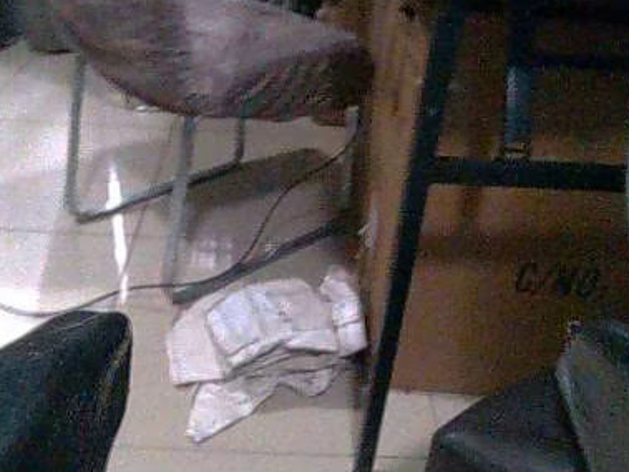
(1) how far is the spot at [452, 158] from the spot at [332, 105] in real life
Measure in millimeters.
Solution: about 593 millimetres
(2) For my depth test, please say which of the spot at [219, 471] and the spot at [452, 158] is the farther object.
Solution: the spot at [219, 471]
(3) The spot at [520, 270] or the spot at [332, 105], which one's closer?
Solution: the spot at [520, 270]
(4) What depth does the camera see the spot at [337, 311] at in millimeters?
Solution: about 1116 millimetres
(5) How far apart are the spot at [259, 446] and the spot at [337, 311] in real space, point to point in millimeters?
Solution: about 249 millimetres
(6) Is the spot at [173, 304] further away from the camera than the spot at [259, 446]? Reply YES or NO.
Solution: YES
